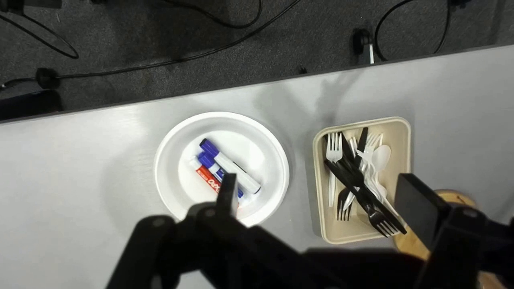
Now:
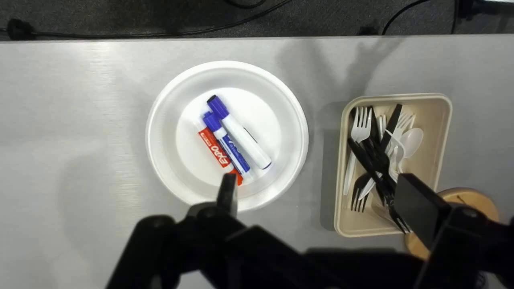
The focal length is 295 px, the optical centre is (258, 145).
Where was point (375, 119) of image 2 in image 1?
[346, 141]
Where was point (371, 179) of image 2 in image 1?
[350, 192]
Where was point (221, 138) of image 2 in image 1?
[215, 172]
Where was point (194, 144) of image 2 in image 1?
[194, 180]
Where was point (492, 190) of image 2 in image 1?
[470, 189]
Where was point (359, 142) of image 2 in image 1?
[335, 162]
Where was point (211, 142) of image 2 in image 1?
[207, 177]
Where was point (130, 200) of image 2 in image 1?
hidden
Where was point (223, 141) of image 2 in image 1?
[217, 175]
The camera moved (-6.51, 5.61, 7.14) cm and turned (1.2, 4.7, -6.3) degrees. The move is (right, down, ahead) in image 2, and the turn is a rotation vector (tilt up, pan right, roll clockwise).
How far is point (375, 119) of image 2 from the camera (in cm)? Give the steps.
In image 1: (346, 141)
Lens distortion: small
Without the rotation = (346, 141) rotated by (-1.2, -4.7, 6.3) degrees = (320, 155)
Parallax in x = 320 − 375 = -55 px
Pixels from centre = 320 − 258 = 62 px
Depth = (focal length × move right − pixels from centre × move ahead) ÷ parallax = (295 × (-6.51) − 62 × 7.14) ÷ (-55) = (-1920.45 − 442.68) ÷ (-55) = -2363.13 ÷ (-55) = 43.0 cm
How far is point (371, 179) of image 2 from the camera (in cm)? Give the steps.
In image 1: (350, 192)
Lens distortion: small
Without the rotation = (350, 192) rotated by (-1.2, -4.7, 6.3) degrees = (319, 206)
Parallax in x = 319 − 371 = -52 px
Pixels from centre = 319 − 258 = 61 px
Depth = (focal length × move right − pixels from centre × move ahead) ÷ parallax = (295 × (-6.51) − 61 × 7.14) ÷ (-52) = (-1920.45 − 435.54) ÷ (-52) = -2355.99 ÷ (-52) = 45.3 cm
